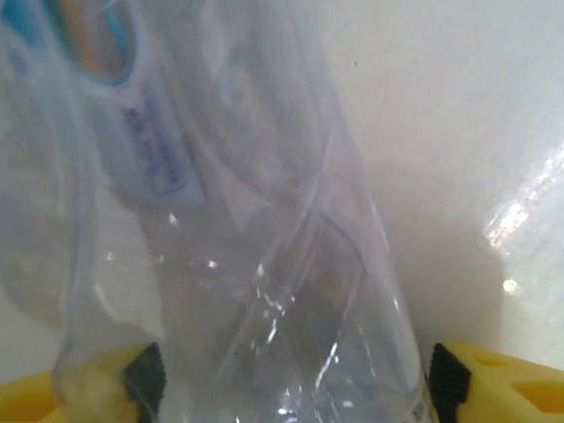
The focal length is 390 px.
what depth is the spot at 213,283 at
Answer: ~9.1cm
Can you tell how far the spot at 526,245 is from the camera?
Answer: ~8.5cm
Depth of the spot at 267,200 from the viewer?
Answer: ~8.7cm
